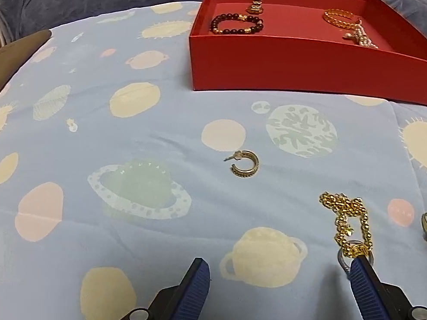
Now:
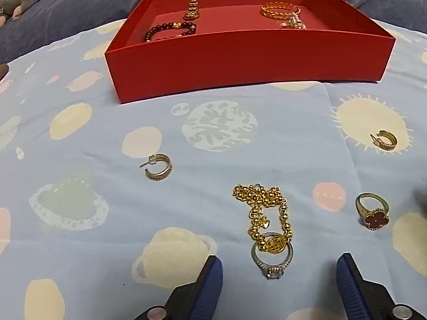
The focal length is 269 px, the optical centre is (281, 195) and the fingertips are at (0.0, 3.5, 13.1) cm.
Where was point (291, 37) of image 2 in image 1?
[364, 55]
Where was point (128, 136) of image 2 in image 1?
[207, 127]
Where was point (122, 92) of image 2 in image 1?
[198, 79]
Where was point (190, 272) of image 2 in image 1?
[281, 272]
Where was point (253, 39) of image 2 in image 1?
[329, 51]
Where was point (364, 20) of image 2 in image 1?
out of view
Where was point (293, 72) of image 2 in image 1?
[363, 88]
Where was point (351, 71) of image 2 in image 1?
[414, 95]
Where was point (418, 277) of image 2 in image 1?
out of view
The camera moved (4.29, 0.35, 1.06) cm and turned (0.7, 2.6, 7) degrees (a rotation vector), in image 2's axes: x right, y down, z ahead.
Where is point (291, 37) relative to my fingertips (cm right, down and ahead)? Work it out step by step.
Match in image 1: (364, 55)
Lens distortion: too large to triangulate
Estimated depth ≈ 17.6 cm
Right of the camera ≈ 0.8 cm
Down from the camera ≈ -11.8 cm
From the fingertips = (right, down, depth) − fingertips = (0.8, -11.8, 17.6) − (0.0, 3.5, 13.1) = (0.8, -15.3, 4.5) cm
Would the fingertips close on that exact spot? no
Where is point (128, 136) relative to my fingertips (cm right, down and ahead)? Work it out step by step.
Match in image 1: (207, 127)
Lens distortion: too large to triangulate
Estimated depth ≈ 16.3 cm
Right of the camera ≈ -10.7 cm
Down from the camera ≈ -4.2 cm
From the fingertips = (right, down, depth) − fingertips = (-10.7, -4.2, 16.3) − (0.0, 3.5, 13.1) = (-10.7, -7.7, 3.2) cm
Would the fingertips close on that exact spot? no
